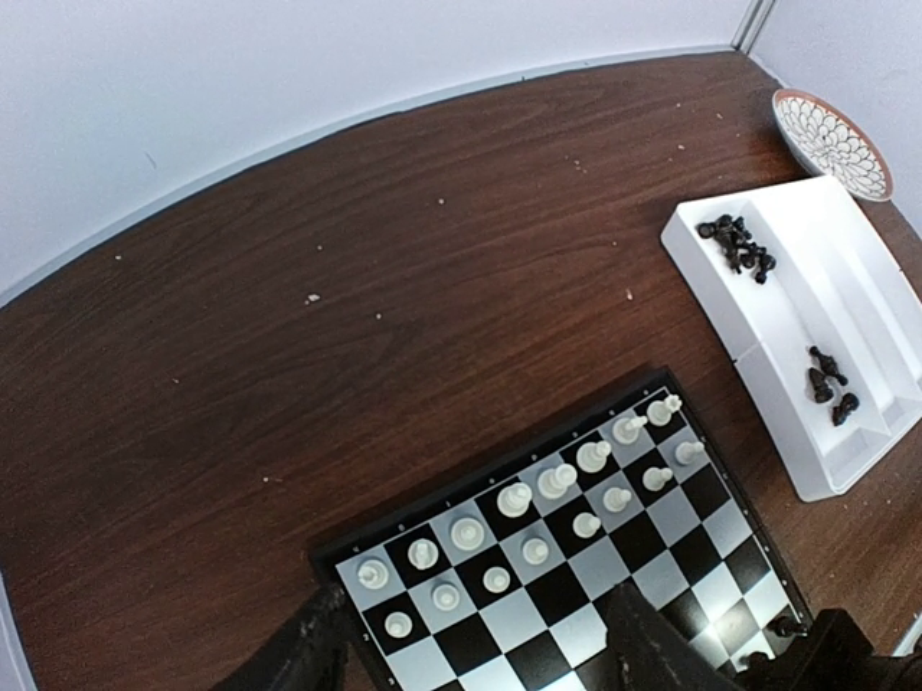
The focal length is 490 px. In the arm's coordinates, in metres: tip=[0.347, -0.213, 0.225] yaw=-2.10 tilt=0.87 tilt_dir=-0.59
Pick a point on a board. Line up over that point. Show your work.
Board: pixel (689, 543)
Where the gripper would land: (455, 589)
Gap right in the image ≈ 0.156 m
Gap up in the image ≈ 0.023 m
Image right, in the arm's axes = (cos(yaw), sin(yaw)) = (cos(-2.10), sin(-2.10)) = (-0.505, -0.863)
Image up, in the arm's axes = (-sin(yaw), cos(yaw)) = (0.863, -0.505)
Move = gap right × image right + gap up × image up = 0.156 × (-0.505, -0.863) + 0.023 × (0.863, -0.505) = (-0.059, -0.146) m
Goal = tip + move = (0.347, -0.213) + (-0.059, -0.146) = (0.288, -0.359) m
Distance to move = √((-0.059)² + (-0.146)²) = 0.157 m
Lined up before the move (within 0.02 m)? 0.157 ≥ 0.02, so no
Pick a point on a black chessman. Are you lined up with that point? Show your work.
Black chessman: pixel (850, 402)
Where the gripper would land: (455, 589)
Gap right in the image ≈ 0.345 m
Gap up in the image ≈ 0.123 m
Image right, in the arm's axes = (cos(yaw), sin(yaw)) = (cos(-2.10), sin(-2.10)) = (-0.505, -0.863)
Image up, in the arm's axes = (-sin(yaw), cos(yaw)) = (0.863, -0.505)
Move = gap right × image right + gap up × image up = 0.345 × (-0.505, -0.863) + 0.123 × (0.863, -0.505) = (-0.068, -0.360) m
Goal = tip + move = (0.347, -0.213) + (-0.068, -0.360) = (0.279, -0.573) m
Distance to move = √((-0.068)² + (-0.360)²) = 0.366 m
Lined up (within 0.02 m)? 0.366 ≥ 0.02, so no
